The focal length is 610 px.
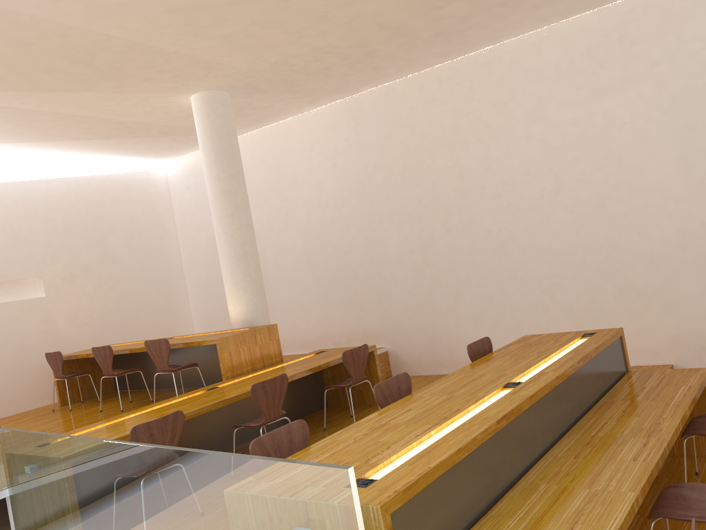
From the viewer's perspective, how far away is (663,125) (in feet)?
18.0

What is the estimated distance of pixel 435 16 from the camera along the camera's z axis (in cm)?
545

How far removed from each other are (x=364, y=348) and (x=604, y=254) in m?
2.50

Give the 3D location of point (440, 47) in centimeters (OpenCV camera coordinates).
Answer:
(89, -221, 622)

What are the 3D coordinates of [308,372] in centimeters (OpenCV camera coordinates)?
(-38, 92, 527)

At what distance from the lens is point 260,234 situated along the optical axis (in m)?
8.66

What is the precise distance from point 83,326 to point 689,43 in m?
7.77

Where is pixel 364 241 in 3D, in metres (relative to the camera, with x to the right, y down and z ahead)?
(0.14, -0.30, 7.59)

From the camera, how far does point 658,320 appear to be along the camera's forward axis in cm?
567

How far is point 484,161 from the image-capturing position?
21.4 ft

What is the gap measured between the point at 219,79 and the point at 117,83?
990 millimetres

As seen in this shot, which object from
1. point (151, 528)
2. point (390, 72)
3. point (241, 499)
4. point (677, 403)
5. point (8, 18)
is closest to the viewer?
point (241, 499)

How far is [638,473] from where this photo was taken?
264 cm

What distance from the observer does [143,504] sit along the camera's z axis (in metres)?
2.79

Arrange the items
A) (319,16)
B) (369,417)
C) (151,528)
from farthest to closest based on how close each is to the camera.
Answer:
(319,16)
(369,417)
(151,528)

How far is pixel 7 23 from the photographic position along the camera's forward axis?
4578mm

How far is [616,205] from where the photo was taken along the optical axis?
5.78m

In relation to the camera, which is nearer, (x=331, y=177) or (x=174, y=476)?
(x=174, y=476)

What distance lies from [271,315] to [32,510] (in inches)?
200

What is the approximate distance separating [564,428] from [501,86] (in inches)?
160

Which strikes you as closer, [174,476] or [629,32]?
[174,476]

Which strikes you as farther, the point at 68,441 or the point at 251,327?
the point at 251,327

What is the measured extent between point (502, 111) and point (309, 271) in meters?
3.28
